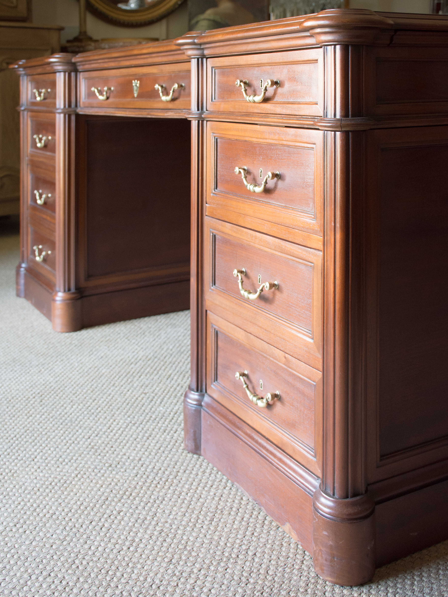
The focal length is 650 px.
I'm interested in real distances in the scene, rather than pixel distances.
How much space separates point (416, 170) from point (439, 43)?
200mm

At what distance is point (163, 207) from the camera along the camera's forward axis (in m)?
2.56

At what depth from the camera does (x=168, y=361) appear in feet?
7.02

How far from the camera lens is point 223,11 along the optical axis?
3.36 m

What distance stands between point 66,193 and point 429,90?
158 cm

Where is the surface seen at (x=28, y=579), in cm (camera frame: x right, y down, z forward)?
(-34, 49, 113)

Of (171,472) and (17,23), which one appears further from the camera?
(17,23)

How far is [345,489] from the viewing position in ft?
3.59

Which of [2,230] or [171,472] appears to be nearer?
[171,472]

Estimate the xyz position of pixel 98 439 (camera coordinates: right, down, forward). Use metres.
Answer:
(-0.32, 0.35, 1.64)

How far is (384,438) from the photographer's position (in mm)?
1134

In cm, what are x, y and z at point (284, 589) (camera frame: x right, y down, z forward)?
(10, 49, 110)

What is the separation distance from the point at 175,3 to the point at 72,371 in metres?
2.58

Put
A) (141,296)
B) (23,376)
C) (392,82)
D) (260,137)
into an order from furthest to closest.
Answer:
(141,296), (23,376), (260,137), (392,82)

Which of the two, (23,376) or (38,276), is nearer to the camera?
(23,376)

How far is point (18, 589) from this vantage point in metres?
1.10

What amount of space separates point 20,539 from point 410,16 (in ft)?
3.77

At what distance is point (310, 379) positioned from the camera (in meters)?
1.16

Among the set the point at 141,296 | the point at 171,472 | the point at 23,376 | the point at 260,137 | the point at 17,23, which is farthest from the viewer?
the point at 17,23

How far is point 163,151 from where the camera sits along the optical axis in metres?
2.52

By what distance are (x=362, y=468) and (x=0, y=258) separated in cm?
278

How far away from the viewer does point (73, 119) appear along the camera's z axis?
7.54 feet

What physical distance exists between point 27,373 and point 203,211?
92 cm
